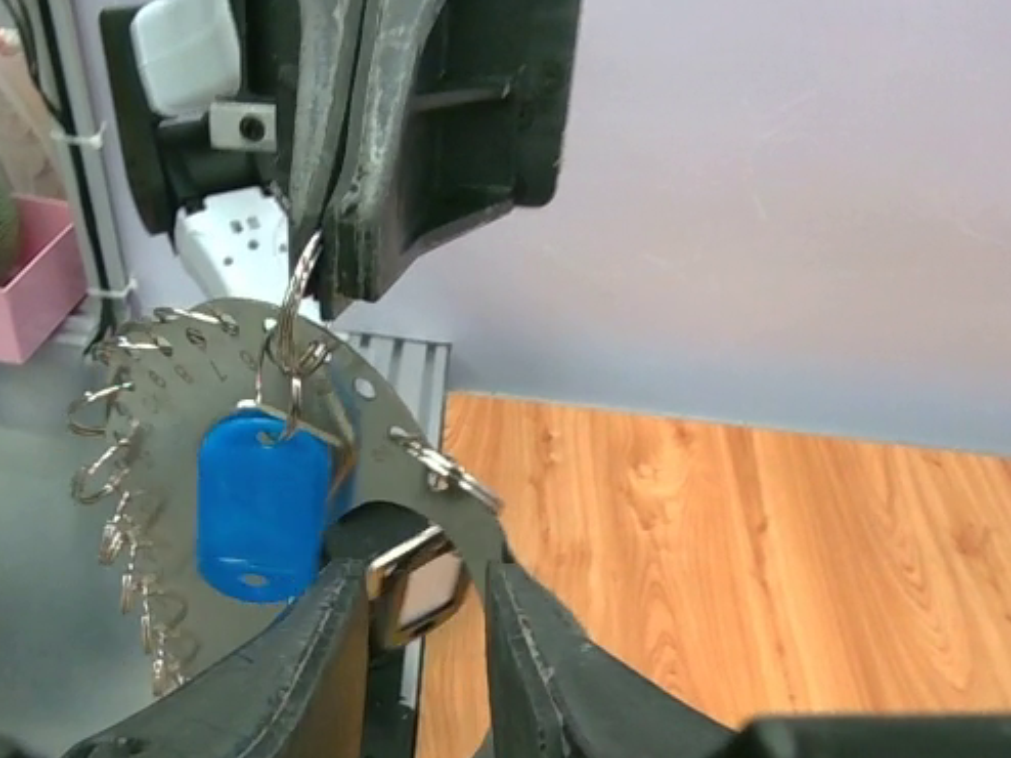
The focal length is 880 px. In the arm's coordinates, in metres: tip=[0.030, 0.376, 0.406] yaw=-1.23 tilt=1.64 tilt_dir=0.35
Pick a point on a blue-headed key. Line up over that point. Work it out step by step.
Blue-headed key: at (265, 476)
Spot straight below the gripper: below the image
Gap right in the image ≈ -0.023 m
Gap up in the image ≈ 0.005 m
Image right, in the arm's axes = (cos(yaw), sin(yaw)) = (cos(-1.23), sin(-1.23)) = (0.334, -0.942)
Image up, in the arm's axes = (-sin(yaw), cos(yaw)) = (0.942, 0.334)
Move = gap right * image right + gap up * image up = -0.023 * (0.334, -0.942) + 0.005 * (0.942, 0.334) = (-0.003, 0.023) m
Target = tip + move = (0.030, 0.376) + (-0.003, 0.023) = (0.027, 0.399) m
Length of the move = sqrt((-0.003)^2 + 0.023^2) = 0.023 m
Lined up before moving (within 0.02 m)? 0.023 >= 0.02, so no
